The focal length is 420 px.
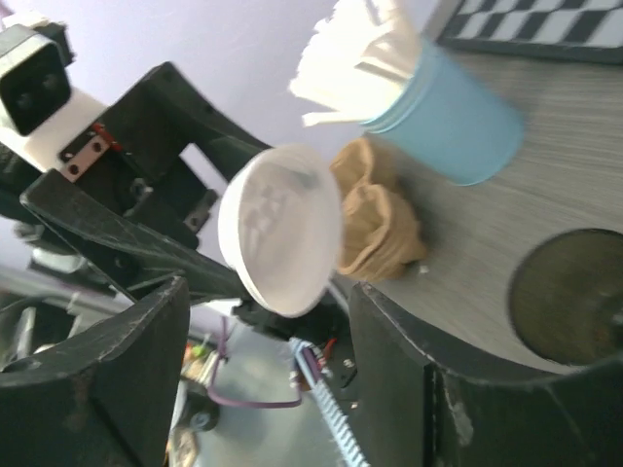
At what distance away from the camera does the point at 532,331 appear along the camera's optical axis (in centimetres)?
29.6

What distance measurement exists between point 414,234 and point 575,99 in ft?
0.675

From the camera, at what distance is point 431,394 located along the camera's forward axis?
77mm

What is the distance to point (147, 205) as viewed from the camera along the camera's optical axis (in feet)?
0.830

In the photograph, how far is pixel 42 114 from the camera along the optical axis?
0.729 feet

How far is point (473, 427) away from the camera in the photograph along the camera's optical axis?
62 millimetres

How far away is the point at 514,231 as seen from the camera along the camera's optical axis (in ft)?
1.437

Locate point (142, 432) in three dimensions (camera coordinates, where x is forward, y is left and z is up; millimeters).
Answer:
(97, 41, -48)

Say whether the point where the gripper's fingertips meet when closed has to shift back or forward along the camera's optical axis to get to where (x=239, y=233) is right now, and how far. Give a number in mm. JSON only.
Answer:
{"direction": "forward", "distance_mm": 47}

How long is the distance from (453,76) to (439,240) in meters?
0.187

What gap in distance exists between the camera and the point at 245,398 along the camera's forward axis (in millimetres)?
756

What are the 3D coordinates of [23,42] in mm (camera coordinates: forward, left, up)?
(199, 144, 96)

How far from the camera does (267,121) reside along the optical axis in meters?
0.778

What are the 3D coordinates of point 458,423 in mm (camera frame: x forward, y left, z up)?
(66, -23, -29)

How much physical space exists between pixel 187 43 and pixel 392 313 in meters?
0.704

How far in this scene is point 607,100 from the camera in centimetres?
41.0

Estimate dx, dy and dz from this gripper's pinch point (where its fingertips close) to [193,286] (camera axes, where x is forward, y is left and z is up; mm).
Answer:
(76, 49, -9)

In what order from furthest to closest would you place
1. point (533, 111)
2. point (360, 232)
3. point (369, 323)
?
point (360, 232) → point (533, 111) → point (369, 323)

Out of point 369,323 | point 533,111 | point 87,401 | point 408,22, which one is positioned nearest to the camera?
point 87,401

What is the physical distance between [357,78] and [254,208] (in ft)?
0.936

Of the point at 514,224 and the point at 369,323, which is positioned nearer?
the point at 369,323

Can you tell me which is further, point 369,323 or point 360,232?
point 360,232

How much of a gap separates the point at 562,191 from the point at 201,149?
0.336 meters

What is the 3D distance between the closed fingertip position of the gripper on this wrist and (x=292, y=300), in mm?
65

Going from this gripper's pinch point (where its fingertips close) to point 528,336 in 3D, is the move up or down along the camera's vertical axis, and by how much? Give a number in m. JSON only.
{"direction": "down", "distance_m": 0.048}

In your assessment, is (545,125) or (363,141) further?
(363,141)

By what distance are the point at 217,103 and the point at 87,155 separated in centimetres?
53.7
